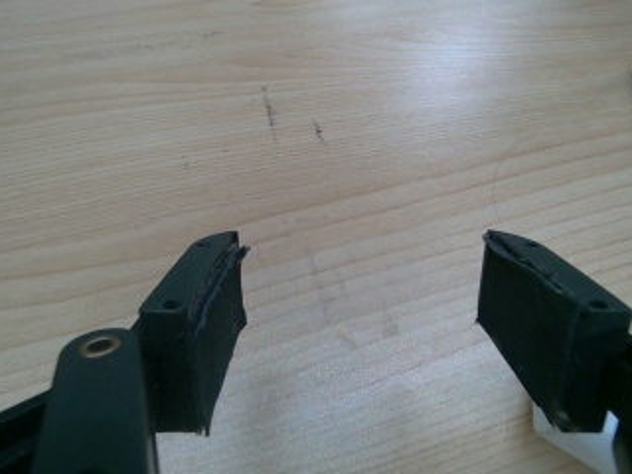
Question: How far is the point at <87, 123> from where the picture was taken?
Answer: That's 20.9 centimetres.

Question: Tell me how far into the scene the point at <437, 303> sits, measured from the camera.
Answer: Depth: 16.0 centimetres.

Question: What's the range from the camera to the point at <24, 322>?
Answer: 15.5 centimetres from the camera.

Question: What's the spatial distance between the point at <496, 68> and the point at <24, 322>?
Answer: About 25.4 centimetres, straight-line.

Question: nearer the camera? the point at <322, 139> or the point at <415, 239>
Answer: It's the point at <415, 239>.

